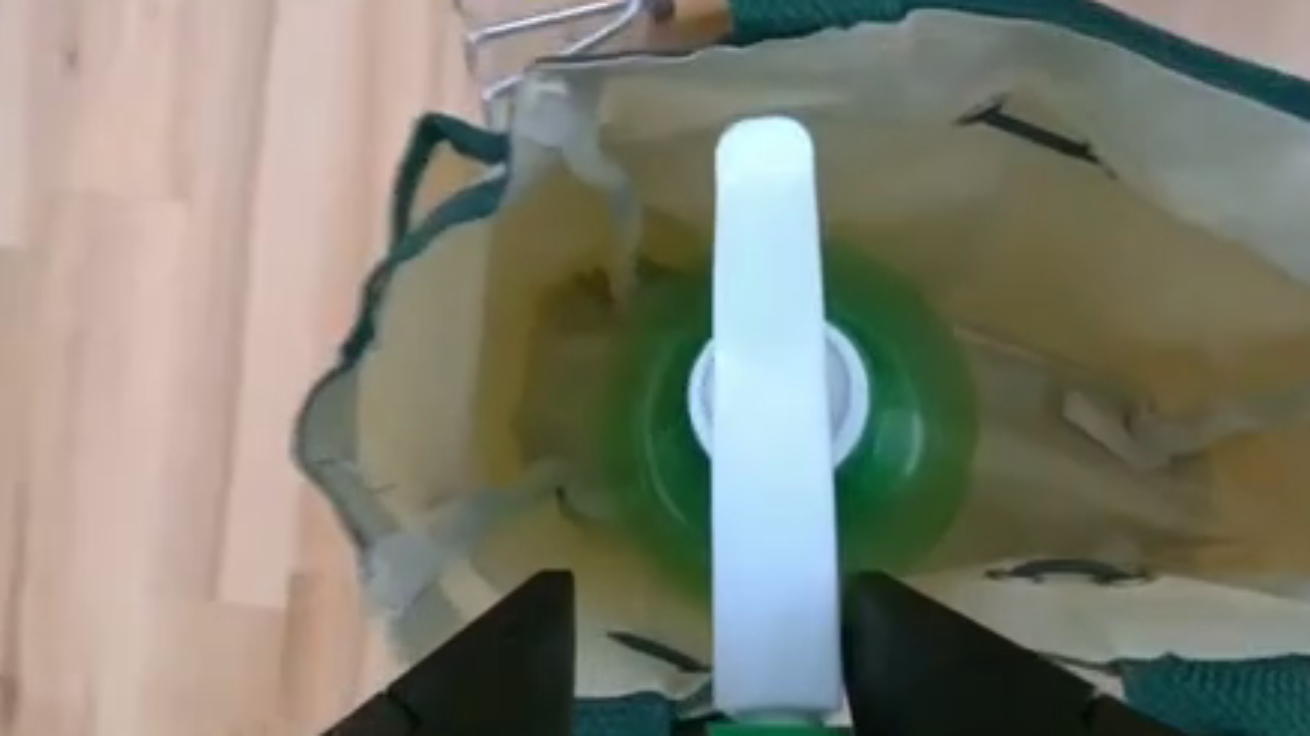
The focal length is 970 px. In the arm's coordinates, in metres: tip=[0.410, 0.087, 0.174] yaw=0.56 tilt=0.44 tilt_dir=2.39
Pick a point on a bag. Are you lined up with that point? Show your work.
Bag: at (1260, 534)
Where the gripper would land: (716, 623)
Error right in the picture ≈ 0.128 m
Error up in the picture ≈ 0.009 m
Picture right, in the arm's axes = (cos(yaw), sin(yaw)) = (cos(0.56), sin(0.56)) = (0.847, 0.531)
Picture up, in the arm's axes = (-sin(yaw), cos(yaw)) = (-0.531, 0.847)
Move = error right × picture right + error up × picture up = 0.128 × (0.847, 0.531) + 0.009 × (-0.531, 0.847) = (0.104, 0.076) m
New position = tip + move = (0.410, 0.087) + (0.104, 0.076) = (0.514, 0.163) m
Distance to move = √(0.104² + 0.076²) = 0.129 m
Lined up (within 0.02 m)? 0.129 ≥ 0.02, so no
